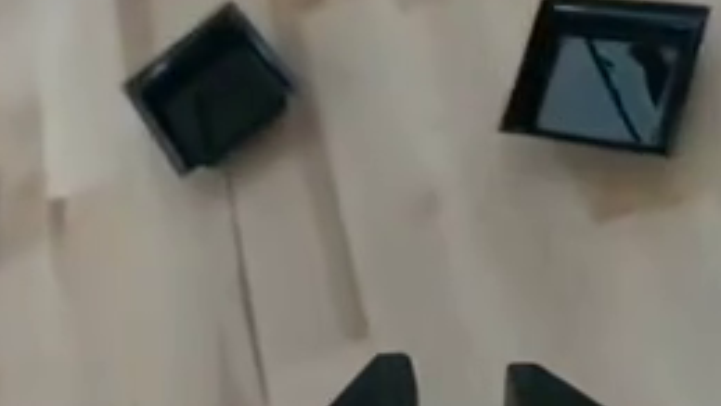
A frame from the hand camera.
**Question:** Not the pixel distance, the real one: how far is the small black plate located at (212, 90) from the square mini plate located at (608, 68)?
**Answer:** I'd say 16.4 cm.

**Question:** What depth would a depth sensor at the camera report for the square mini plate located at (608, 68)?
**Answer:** It's 32.9 cm away.

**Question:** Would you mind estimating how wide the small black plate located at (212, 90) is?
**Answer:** I'd put it at 6.1 cm.

